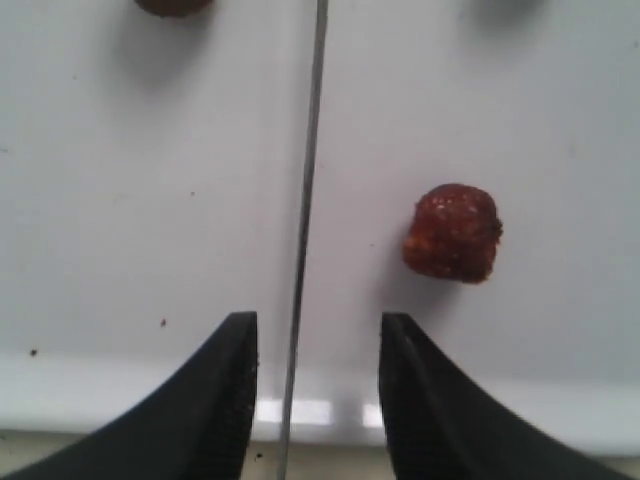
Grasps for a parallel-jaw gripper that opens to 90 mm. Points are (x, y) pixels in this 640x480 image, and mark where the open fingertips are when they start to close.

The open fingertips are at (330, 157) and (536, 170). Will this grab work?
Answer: No

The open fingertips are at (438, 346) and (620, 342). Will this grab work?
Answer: No

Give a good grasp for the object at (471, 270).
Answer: [[378, 286], [508, 158]]

